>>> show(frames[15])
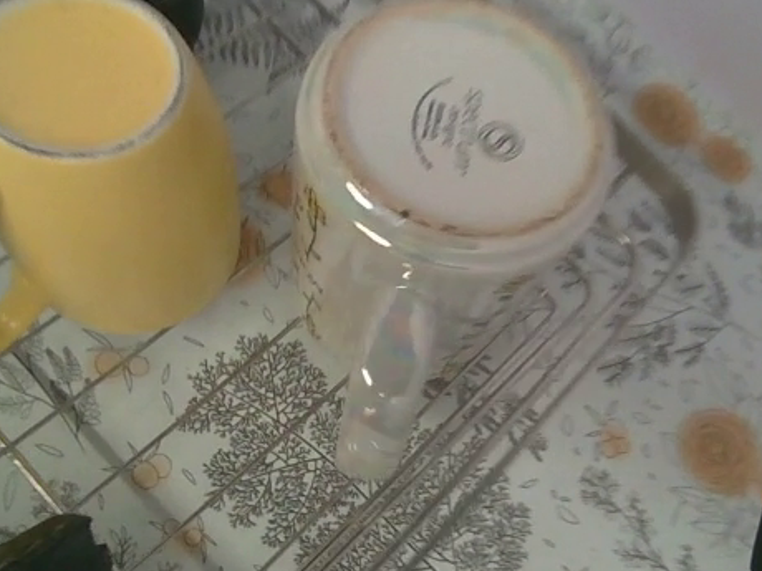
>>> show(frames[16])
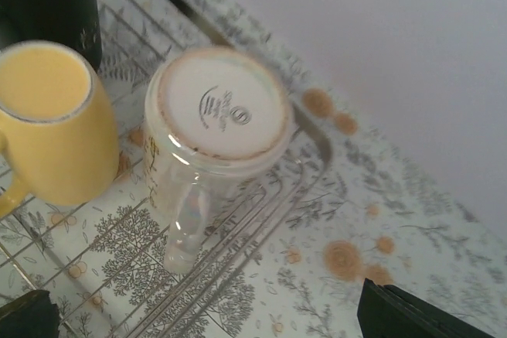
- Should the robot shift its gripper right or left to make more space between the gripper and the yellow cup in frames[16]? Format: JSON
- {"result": "right"}
